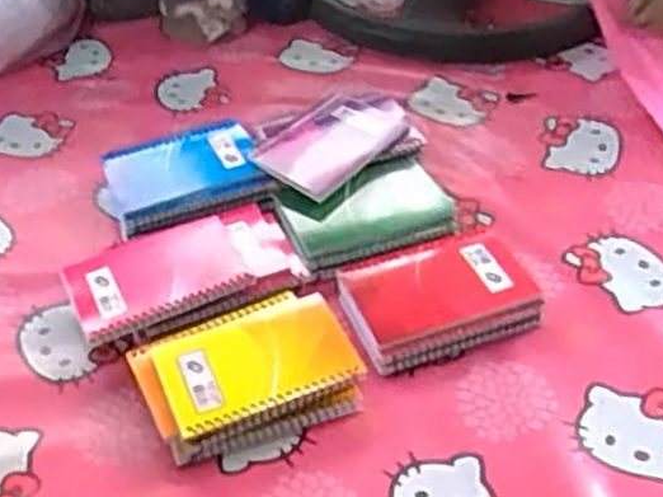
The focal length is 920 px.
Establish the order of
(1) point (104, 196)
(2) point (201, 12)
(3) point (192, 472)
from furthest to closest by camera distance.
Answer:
(2) point (201, 12) > (1) point (104, 196) > (3) point (192, 472)

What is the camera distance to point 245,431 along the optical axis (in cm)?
63.2

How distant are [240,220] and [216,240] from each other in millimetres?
31

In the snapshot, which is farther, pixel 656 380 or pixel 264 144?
pixel 264 144

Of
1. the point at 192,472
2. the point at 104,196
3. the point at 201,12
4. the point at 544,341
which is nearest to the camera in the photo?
the point at 192,472

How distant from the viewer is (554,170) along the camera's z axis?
2.738 ft

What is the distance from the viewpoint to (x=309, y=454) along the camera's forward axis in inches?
24.81

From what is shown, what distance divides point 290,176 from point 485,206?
0.17m

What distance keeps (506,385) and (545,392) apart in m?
0.03

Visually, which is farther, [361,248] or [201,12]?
[201,12]

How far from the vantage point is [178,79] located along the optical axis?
933mm

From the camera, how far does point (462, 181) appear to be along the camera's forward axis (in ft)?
2.67

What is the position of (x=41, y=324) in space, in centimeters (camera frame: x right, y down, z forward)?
(-22.4, 5.8, 70.8)

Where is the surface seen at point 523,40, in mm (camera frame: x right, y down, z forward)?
(201, -218, 959)

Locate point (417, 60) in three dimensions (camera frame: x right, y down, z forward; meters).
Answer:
(0.091, -0.200, 0.968)

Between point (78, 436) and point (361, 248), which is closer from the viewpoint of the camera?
point (78, 436)

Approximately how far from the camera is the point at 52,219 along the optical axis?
31.30 inches

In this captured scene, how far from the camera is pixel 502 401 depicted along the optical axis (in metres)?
0.66

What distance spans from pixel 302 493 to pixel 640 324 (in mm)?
282

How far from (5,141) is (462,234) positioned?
44.7 centimetres

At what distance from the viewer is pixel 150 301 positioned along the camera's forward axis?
0.69 metres

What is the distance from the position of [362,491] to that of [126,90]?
501mm

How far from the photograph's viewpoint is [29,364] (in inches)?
27.02
